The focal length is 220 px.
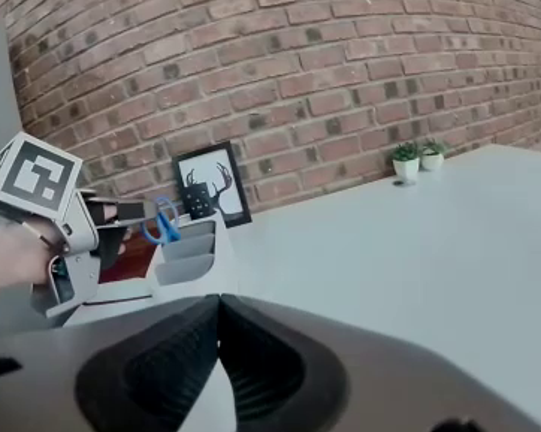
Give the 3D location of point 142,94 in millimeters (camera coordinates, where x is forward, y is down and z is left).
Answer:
(445, -298, 307)

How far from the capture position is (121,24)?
0.363m

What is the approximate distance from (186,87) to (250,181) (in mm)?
288

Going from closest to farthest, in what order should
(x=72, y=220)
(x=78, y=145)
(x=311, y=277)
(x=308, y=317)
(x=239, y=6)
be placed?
1. (x=308, y=317)
2. (x=72, y=220)
3. (x=311, y=277)
4. (x=239, y=6)
5. (x=78, y=145)

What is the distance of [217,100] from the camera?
48.6 cm

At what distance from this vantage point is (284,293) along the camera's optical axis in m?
0.317

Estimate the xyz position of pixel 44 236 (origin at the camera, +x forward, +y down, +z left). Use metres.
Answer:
(0.141, 0.027, 0.199)

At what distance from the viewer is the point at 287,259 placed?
0.390 metres

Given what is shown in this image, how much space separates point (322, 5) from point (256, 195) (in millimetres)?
531

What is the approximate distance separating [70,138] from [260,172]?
1.773 feet

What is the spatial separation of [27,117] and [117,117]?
32.9cm

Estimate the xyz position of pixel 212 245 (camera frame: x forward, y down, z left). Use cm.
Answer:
(31.3, 4.4, 8.0)

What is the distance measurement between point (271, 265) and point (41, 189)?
0.334 meters

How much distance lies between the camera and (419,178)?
0.561m

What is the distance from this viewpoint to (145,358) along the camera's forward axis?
0.183ft

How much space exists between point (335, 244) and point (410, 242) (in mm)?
122

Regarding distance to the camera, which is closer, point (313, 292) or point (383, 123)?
point (313, 292)

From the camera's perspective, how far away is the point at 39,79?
1.162 ft

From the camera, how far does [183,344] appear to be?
7.5cm

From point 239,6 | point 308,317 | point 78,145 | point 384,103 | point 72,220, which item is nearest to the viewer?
point 308,317

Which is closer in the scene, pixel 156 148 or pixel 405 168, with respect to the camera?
pixel 156 148

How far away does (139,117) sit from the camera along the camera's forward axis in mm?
464
